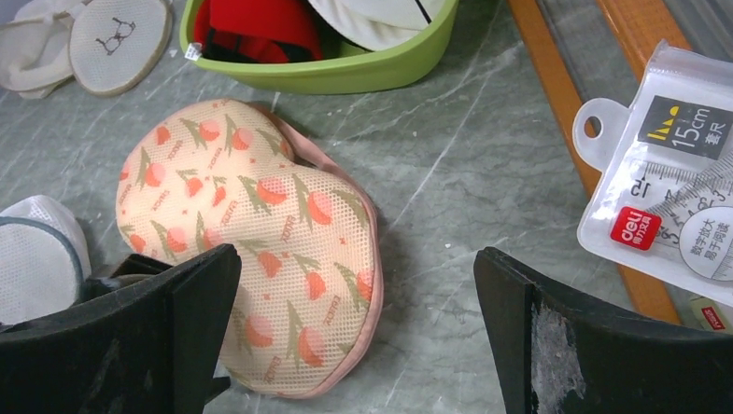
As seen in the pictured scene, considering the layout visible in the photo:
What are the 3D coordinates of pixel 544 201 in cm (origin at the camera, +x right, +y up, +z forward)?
(14.0, 0.4, 31.5)

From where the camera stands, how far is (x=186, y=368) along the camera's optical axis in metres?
0.108

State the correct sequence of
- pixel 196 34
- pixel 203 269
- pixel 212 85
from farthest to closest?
pixel 212 85, pixel 196 34, pixel 203 269

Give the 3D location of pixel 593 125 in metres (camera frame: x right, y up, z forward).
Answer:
(0.086, 0.031, 0.152)

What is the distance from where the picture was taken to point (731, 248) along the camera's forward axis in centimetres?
12.7

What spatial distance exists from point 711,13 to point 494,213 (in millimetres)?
219

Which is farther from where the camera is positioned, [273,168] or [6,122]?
[6,122]

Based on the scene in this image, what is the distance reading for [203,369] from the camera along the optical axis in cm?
11.8

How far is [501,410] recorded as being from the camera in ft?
0.924

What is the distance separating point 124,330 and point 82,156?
54.1cm

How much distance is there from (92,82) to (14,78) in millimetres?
149

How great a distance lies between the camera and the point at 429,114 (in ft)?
1.216

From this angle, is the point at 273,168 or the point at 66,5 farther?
the point at 66,5

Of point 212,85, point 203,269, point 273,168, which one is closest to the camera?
point 203,269

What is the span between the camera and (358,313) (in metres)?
0.286

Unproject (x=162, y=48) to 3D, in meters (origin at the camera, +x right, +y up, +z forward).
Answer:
(-0.264, 0.204, 0.521)

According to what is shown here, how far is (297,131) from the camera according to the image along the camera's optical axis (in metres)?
0.414

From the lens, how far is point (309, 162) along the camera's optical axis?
15.08 inches

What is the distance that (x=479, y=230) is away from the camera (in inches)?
12.77

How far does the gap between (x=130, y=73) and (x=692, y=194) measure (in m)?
0.591

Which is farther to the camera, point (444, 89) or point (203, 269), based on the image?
point (444, 89)

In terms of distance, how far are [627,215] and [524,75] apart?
0.247m

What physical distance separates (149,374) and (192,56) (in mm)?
356
